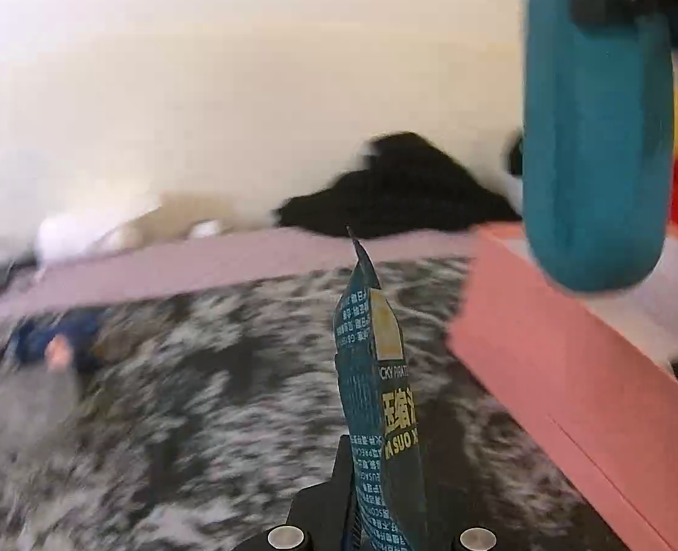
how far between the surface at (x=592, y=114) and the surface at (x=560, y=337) roughly 0.207 m
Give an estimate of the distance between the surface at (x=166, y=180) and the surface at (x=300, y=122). roughly 0.234 m
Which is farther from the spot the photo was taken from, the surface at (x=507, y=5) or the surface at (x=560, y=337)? the surface at (x=507, y=5)
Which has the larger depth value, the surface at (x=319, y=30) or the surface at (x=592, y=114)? the surface at (x=319, y=30)
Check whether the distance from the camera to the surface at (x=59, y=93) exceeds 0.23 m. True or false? true
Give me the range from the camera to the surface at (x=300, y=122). roughly 0.675 m
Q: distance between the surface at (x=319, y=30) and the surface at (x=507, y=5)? roughly 0.328 m
